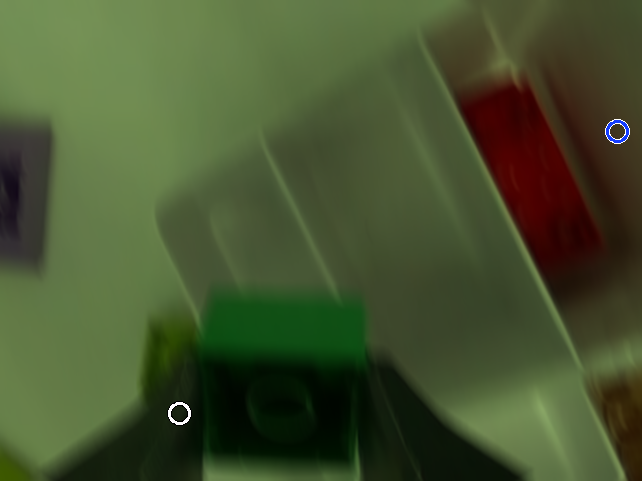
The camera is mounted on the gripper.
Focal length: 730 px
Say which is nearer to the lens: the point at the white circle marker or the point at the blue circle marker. point at the white circle marker
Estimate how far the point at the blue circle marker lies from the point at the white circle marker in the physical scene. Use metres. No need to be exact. 0.17
